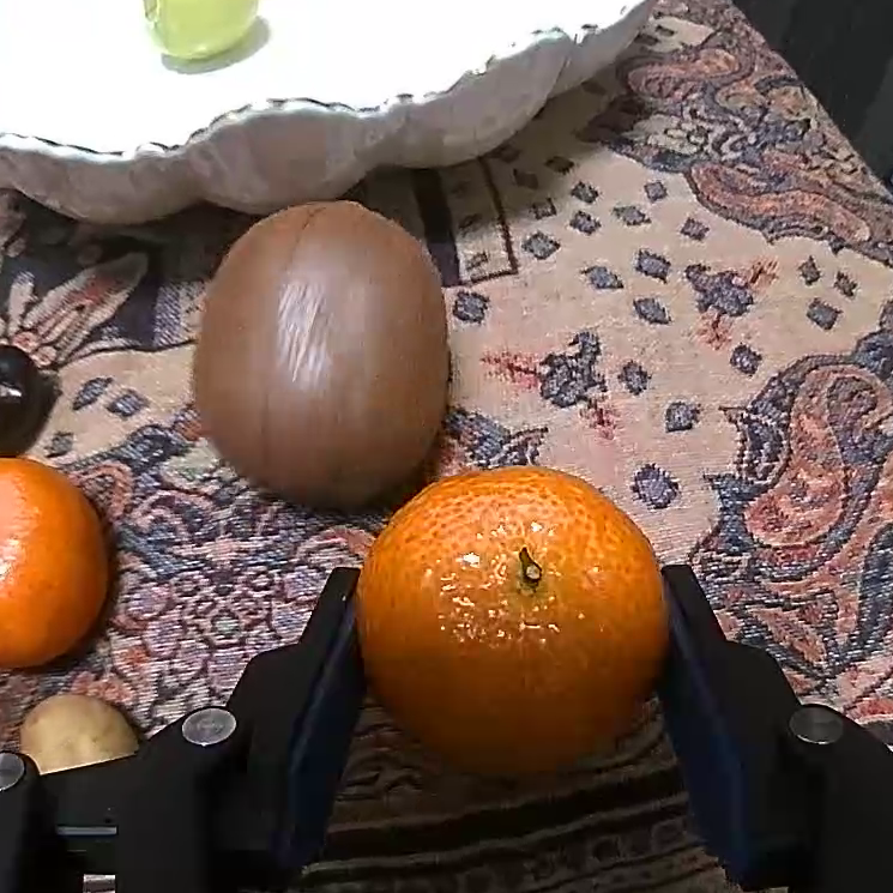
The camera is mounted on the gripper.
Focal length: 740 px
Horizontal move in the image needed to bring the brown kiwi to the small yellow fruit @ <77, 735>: left.
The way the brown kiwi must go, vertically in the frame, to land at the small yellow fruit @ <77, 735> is down.
